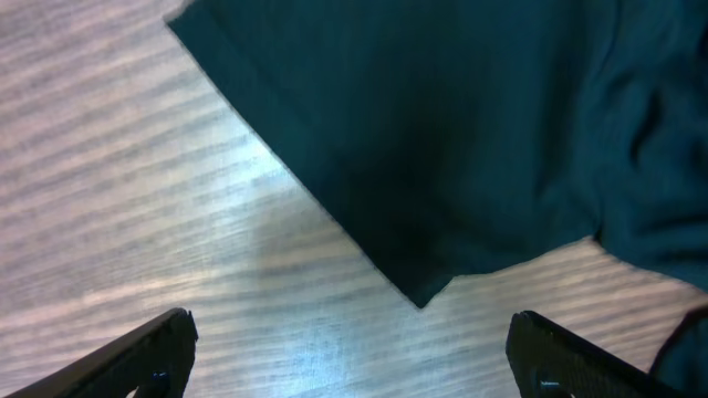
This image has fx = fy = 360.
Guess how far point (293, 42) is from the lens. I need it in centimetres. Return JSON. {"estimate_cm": 13.8}
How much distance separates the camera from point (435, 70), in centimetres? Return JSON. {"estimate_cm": 14.1}
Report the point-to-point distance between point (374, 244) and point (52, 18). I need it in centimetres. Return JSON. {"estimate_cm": 15.6}
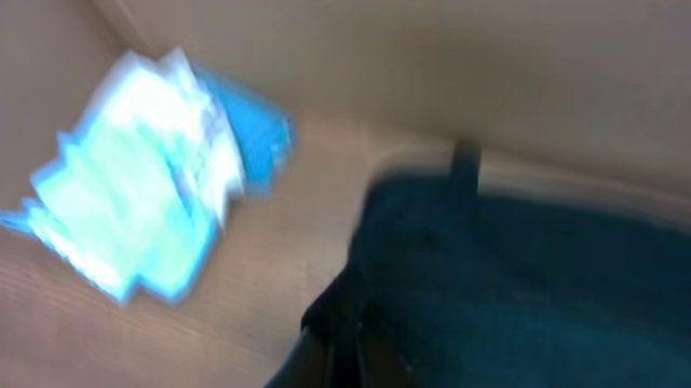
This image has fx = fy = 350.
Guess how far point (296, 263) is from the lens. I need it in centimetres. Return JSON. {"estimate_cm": 52.8}
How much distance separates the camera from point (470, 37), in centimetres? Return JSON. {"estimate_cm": 38.2}
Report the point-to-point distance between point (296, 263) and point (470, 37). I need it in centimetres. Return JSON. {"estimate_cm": 37.7}
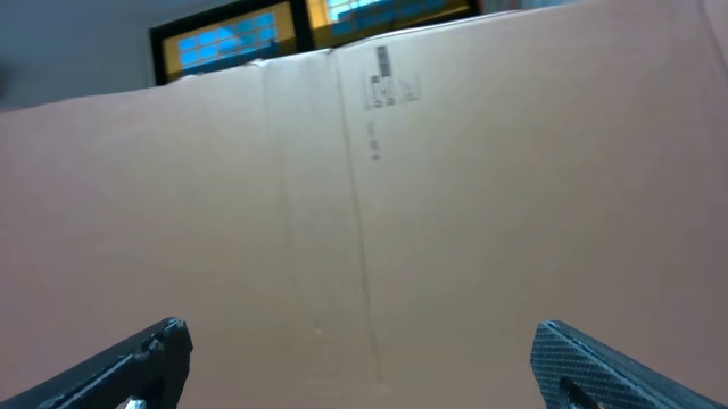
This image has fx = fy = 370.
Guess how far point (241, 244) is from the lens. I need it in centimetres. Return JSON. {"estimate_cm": 70.3}
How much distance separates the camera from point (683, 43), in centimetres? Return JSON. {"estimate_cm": 63.3}
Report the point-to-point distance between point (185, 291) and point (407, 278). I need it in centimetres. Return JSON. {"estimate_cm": 42.8}
